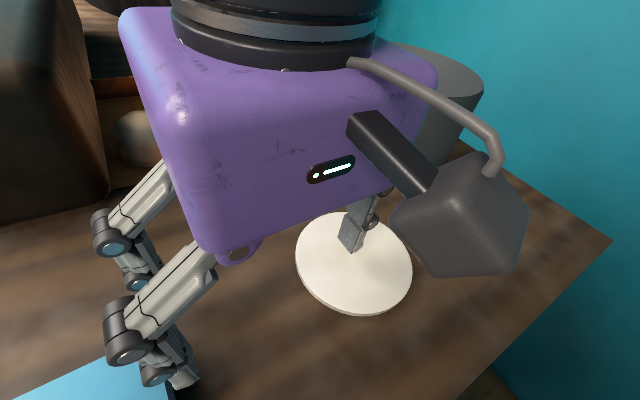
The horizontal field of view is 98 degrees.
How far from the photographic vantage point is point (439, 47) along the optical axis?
0.829 m

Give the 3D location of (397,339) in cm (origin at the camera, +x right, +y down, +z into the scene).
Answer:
(6.0, 10.8, 21.6)

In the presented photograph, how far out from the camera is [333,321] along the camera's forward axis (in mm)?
219

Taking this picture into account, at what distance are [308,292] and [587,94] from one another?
73.9 cm

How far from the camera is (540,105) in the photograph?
0.663 m

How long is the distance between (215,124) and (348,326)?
20.0 cm

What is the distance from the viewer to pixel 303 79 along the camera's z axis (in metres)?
0.071

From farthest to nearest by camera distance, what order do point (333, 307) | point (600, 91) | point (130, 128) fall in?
point (600, 91) → point (130, 128) → point (333, 307)

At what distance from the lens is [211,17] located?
6.6 cm

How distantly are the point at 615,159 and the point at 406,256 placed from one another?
0.634m

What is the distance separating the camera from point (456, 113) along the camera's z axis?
6.3cm

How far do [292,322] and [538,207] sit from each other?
35.0 cm

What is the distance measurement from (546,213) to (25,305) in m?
0.524

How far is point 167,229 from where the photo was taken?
0.257 metres

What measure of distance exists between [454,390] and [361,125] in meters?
0.212

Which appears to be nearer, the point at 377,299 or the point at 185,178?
the point at 185,178

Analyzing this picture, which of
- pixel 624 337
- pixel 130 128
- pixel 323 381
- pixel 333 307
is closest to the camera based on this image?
pixel 323 381

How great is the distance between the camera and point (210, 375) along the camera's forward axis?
0.599ft

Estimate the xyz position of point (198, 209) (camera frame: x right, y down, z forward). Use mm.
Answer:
(-33, 3, 75)

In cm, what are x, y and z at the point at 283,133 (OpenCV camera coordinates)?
(-0.9, -1.7, 7.1)

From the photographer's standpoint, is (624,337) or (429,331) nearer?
(429,331)

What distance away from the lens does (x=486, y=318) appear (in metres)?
0.240

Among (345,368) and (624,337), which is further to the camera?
(624,337)
